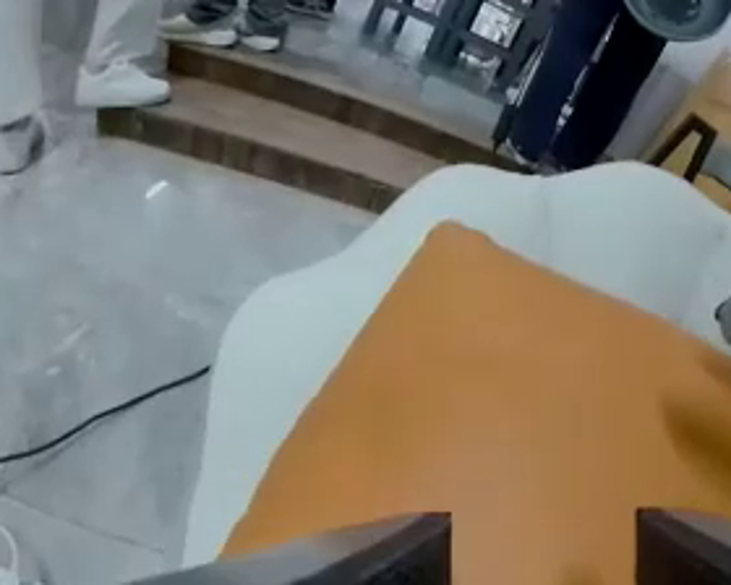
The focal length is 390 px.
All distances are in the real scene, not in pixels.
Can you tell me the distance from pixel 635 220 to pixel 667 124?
1.389 m

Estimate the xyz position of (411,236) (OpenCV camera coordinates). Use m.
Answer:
(0.043, -0.055, 0.390)

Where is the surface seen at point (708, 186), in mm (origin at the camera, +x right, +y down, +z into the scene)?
(966, -346, 837)

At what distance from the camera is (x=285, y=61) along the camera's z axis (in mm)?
1374

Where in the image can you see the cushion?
[544,432]

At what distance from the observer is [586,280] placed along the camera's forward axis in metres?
0.382

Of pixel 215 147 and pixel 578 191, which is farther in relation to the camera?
pixel 215 147

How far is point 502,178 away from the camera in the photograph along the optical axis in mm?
418

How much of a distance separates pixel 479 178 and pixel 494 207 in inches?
1.61

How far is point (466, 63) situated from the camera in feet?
6.569

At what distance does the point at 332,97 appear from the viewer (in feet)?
4.217

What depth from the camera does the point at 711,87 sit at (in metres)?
1.025

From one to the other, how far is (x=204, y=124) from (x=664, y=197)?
111.3cm

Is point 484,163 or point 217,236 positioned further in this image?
point 484,163

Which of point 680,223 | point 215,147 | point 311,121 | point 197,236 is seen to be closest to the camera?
point 680,223

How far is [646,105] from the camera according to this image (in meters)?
1.327

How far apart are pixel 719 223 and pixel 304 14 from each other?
1.944m

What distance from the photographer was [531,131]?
126.7 centimetres
